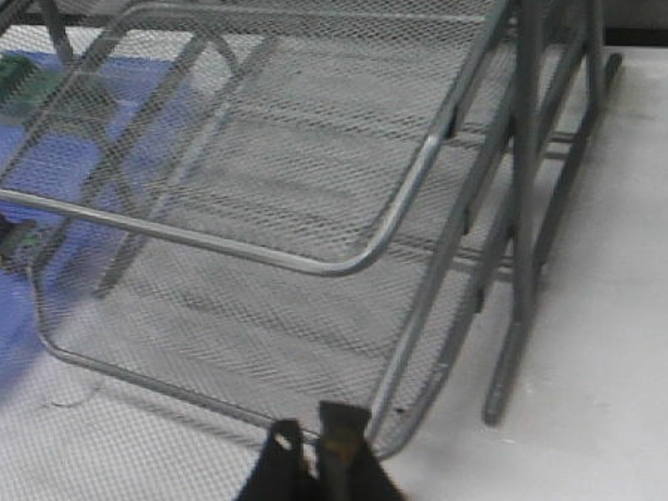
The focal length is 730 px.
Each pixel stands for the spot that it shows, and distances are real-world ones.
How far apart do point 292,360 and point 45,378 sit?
6.60 inches

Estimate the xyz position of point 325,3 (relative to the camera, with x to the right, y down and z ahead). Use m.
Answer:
(-0.005, -0.124, 0.375)

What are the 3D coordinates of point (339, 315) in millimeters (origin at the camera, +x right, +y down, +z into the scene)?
(4, 40, 444)

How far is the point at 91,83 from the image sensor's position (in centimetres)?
38.1

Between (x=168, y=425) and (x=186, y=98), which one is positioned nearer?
(x=186, y=98)

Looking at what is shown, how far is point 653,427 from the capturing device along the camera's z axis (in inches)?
14.27

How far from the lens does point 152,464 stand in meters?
0.412

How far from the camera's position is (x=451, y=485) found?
1.203ft

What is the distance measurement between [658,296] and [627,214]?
0.059 metres

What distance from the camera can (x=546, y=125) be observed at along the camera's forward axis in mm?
399

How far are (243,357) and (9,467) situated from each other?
154 mm

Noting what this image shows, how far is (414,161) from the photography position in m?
0.256

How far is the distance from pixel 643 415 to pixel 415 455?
0.371 ft

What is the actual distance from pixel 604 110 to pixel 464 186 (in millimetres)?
225

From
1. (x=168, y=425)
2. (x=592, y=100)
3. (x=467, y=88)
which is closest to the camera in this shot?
(x=467, y=88)

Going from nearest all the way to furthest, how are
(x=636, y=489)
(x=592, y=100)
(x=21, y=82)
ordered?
(x=636, y=489) < (x=21, y=82) < (x=592, y=100)

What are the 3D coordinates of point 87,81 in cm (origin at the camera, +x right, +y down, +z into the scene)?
(-13.0, -8.9, 38.4)

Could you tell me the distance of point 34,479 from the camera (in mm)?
423

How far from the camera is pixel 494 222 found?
376 millimetres

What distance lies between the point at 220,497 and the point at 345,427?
1.015 feet

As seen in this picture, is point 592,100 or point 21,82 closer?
point 21,82

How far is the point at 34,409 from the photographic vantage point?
45.4 cm

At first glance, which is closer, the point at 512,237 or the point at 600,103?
the point at 512,237
